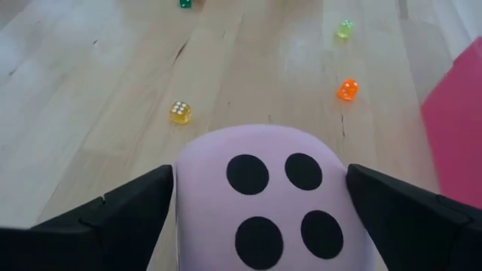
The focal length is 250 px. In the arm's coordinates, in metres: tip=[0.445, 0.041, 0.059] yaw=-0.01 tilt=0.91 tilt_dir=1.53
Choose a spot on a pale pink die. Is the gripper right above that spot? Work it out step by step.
Pale pink die: pixel (272, 196)
Spot straight below the gripper: (263, 176)
Offset right in the image ≈ 0.002 m
Offset up in the image ≈ -0.012 m
Image right, in the arm's axes = (cos(yaw), sin(yaw)) = (cos(-0.01), sin(-0.01)) = (1.000, -0.010)
Image up, in the arm's axes = (-sin(yaw), cos(yaw)) = (0.010, 1.000)
Move = offset right × image right + offset up × image up = 0.002 × (1.000, -0.010) + (-0.012) × (0.010, 1.000) = (0.002, -0.012) m
New position = tip + move = (0.445, 0.041) + (0.002, -0.012) = (0.447, 0.029) m
Length of the move = √(0.002² + (-0.012)²) = 0.012 m
Lined up (within 0.02 m)? 0.012 < 0.02, so yes
